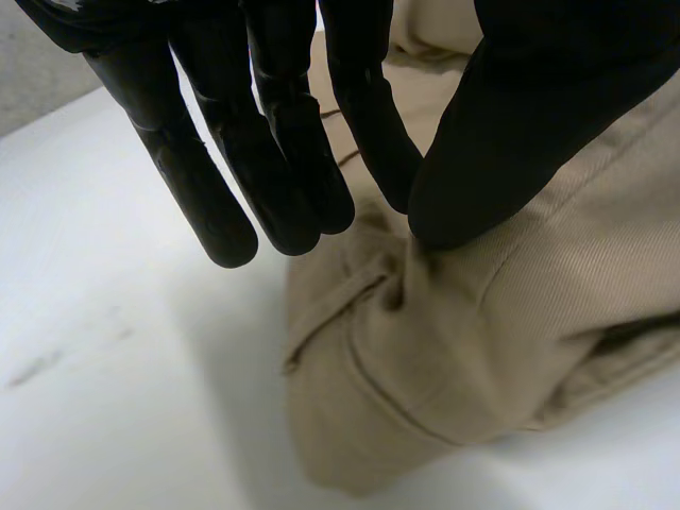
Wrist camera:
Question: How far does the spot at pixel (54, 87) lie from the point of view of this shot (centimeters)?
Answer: 61.9 cm

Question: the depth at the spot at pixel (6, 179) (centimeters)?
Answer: 46.9 cm

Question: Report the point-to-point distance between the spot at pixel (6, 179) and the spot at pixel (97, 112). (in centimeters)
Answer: 14.4 cm

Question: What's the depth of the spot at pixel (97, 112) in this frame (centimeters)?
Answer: 55.1 cm

